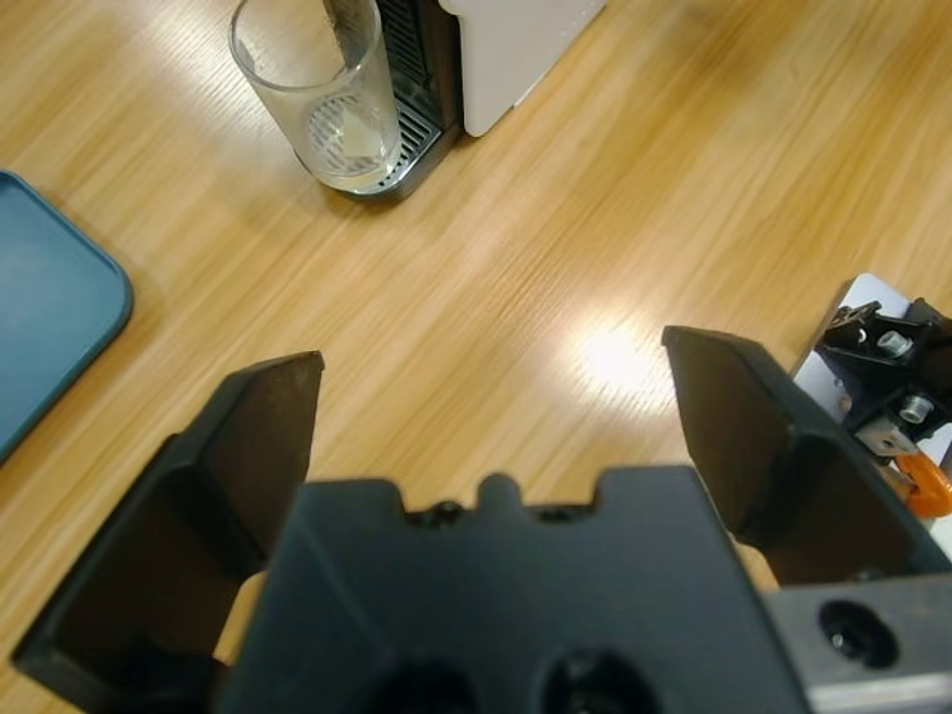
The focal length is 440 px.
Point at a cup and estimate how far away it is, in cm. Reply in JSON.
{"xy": [313, 55], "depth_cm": 26.1}
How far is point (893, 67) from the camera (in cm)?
34.7
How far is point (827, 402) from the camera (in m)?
0.290
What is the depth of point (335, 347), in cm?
29.4
